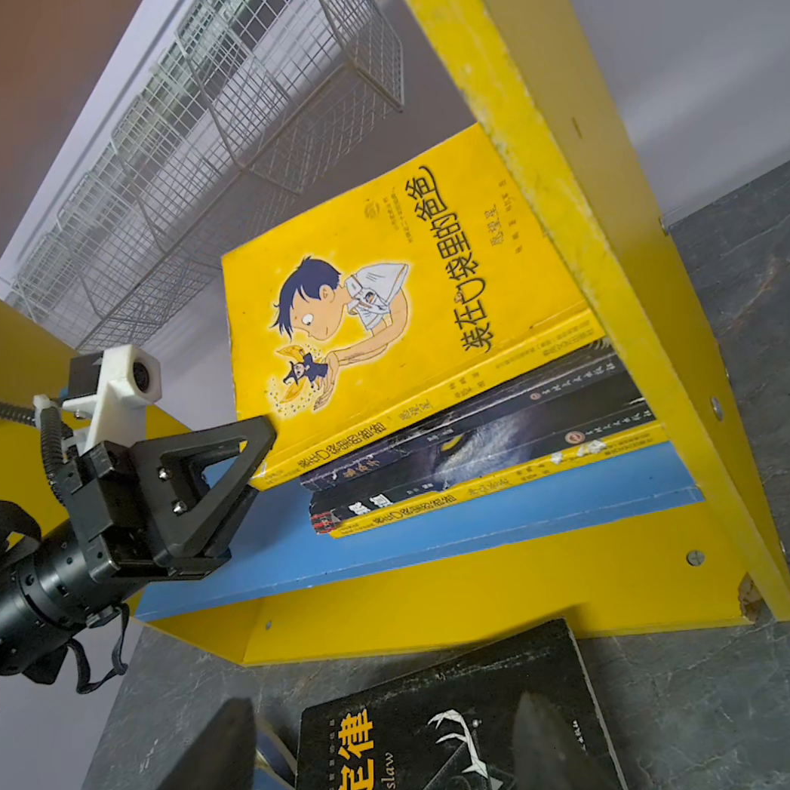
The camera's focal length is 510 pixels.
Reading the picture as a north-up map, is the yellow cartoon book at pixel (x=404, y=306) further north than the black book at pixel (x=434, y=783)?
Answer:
yes
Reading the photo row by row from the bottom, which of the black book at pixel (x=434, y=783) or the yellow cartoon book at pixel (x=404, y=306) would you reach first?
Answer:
the black book
